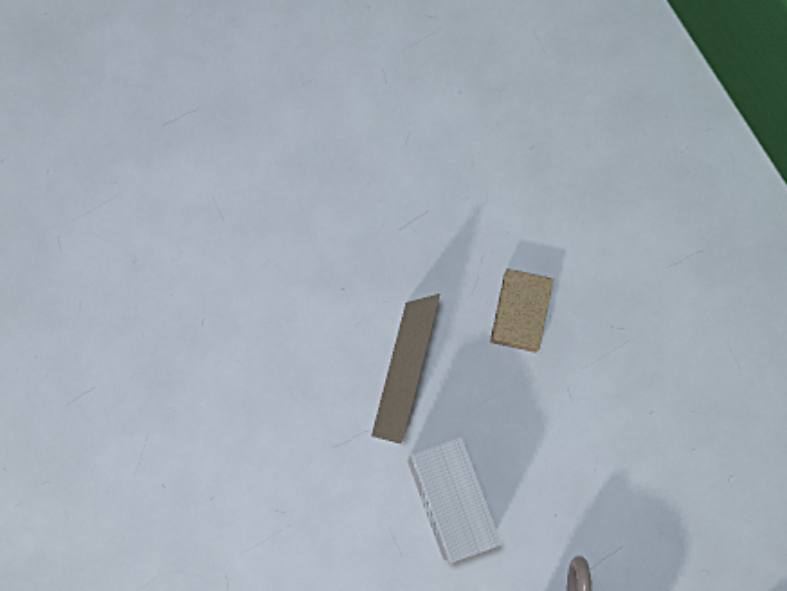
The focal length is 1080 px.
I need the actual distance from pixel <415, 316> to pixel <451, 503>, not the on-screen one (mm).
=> 152 millimetres
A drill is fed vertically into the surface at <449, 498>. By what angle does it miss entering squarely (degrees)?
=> 0 degrees
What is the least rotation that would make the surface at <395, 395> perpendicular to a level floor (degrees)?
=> 20 degrees
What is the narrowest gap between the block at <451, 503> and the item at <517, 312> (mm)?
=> 86 millimetres
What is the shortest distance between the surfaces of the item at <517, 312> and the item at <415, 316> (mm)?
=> 48 millimetres
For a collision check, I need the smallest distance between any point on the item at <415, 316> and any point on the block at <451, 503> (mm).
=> 14 millimetres
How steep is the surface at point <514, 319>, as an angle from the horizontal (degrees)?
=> 0 degrees
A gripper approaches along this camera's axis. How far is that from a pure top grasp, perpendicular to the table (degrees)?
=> 12 degrees
